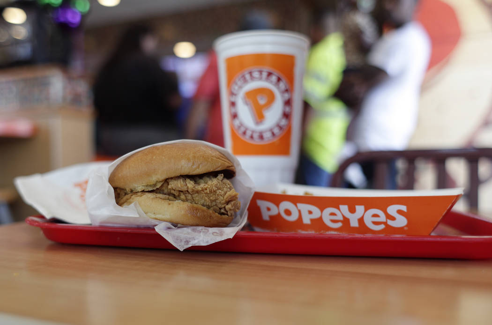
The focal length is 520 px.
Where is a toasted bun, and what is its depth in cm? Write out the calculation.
Location: (168, 166)
Edges: (109, 176), (225, 157)
Span in the image = √((225 - 109)² + (176 - 157)²) = 118 px
Real span ≈ 10.1 cm
Distance = focal length × real span / span in the image = 520 × 10.1 / 118 = 44.5 cm
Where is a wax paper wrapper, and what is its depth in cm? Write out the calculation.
Location: (167, 230)
Edges: (86, 200), (247, 212)
Span in the image = √((247 - 86)² + (212 - 200)²) = 161 px
Real span ≈ 13.9 cm
Distance = focal length × real span / span in the image = 520 × 13.9 / 161 = 44.9 cm
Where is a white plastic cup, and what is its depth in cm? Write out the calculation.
Location: (262, 100)
Edges: (257, 31), (268, 183)
Span in the image = √((268 - 257)² + (183 - 31)²) = 152 px
Real span ≈ 16.5 cm
Distance = focal length × real span / span in the image = 520 × 16.5 / 152 = 56.4 cm
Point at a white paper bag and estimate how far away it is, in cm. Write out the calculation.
Location: (59, 192)
Edges: (20, 196), (110, 163)
Span in the image = √((110 - 20)² + (196 - 163)²) = 96 px
Real span ≈ 10.1 cm
Distance = focal length × real span / span in the image = 520 × 10.1 / 96 = 54.7 cm
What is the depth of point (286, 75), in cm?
56.4
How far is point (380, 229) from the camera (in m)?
0.444
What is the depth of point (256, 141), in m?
0.567
